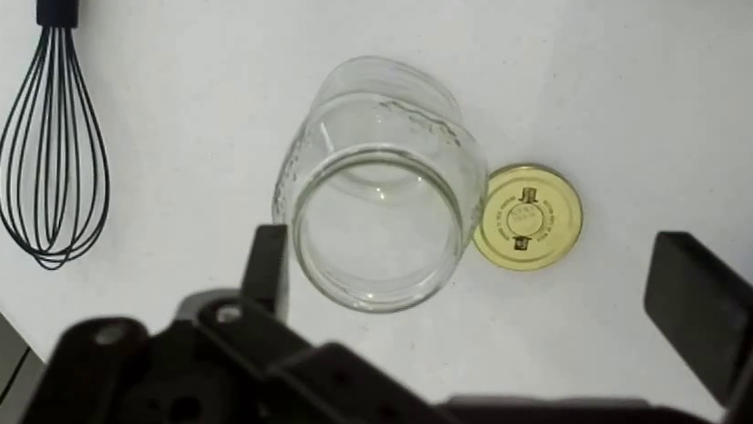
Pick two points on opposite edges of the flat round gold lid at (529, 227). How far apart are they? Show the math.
True size ~ 6.6 cm
Edge pixels: (517, 271), (546, 167)
Size in pixels = sqrt((546 - 517)**2 + (271 - 167)**2) = 108 px
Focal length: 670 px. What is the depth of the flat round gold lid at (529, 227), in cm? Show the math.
Depth = focal length * true size / size in pixels = 670 * 6.6 / 108 = 40.9 cm
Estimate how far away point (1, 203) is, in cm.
42.2
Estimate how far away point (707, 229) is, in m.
0.40
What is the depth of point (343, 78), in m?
0.38
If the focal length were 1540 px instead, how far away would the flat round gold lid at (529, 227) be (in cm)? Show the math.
Depth = focal length * true size / size in pixels = 1540 * 6.6 / 108 = 94.1 cm
